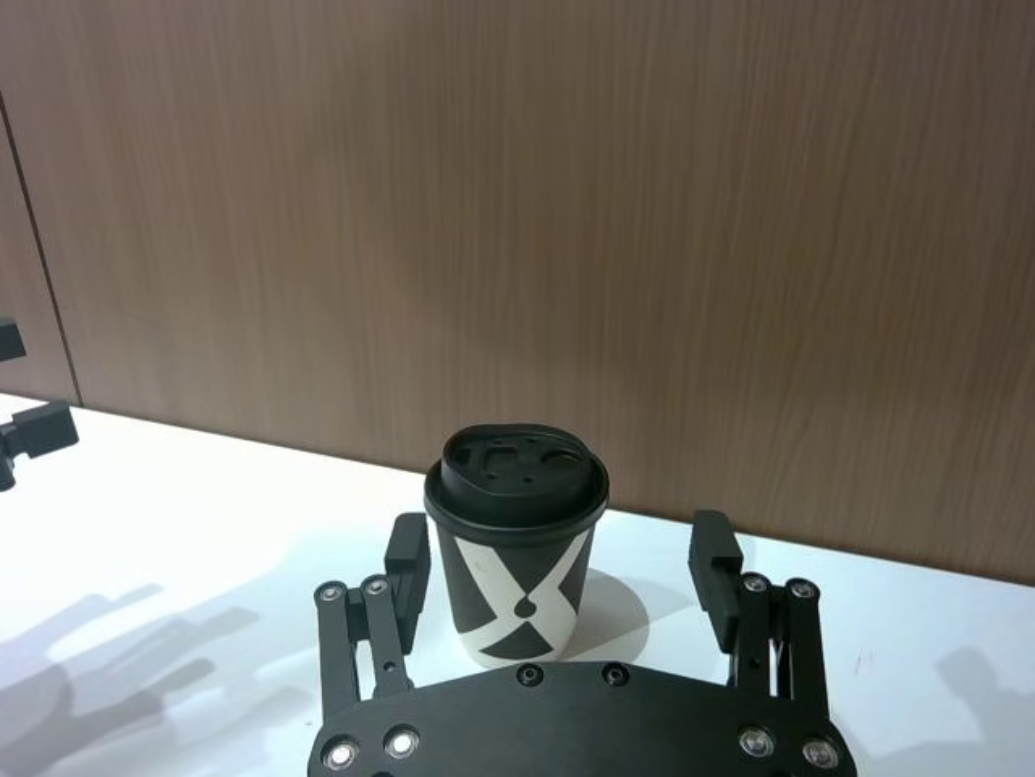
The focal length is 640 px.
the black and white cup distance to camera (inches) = 10.9
